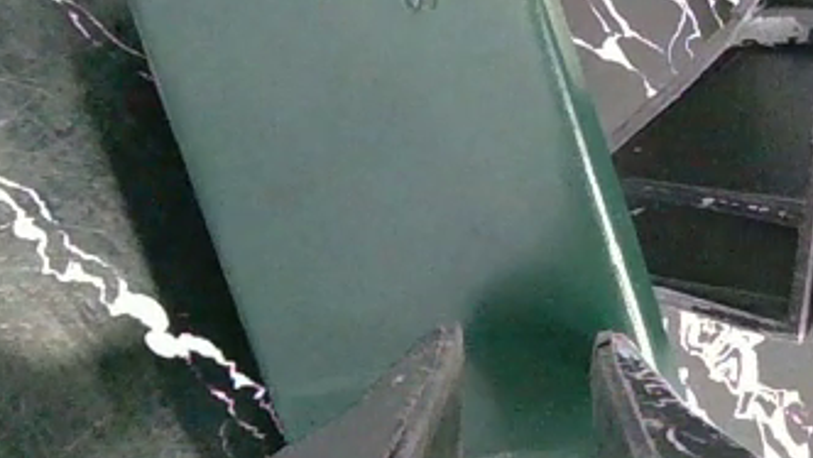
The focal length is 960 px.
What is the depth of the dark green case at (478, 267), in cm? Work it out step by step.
Actual span ~ 7.2 cm
Opposite edges: (252, 345), (625, 218)
Span in the image = sqrt((625 - 252)**2 + (345 - 218)**2) = 394 px
Distance from the camera = focal length * actual span / span in the image = 960 * 7.2 / 394 = 17.5 cm
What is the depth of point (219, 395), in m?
0.201
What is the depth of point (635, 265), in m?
0.170
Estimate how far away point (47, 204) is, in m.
0.185
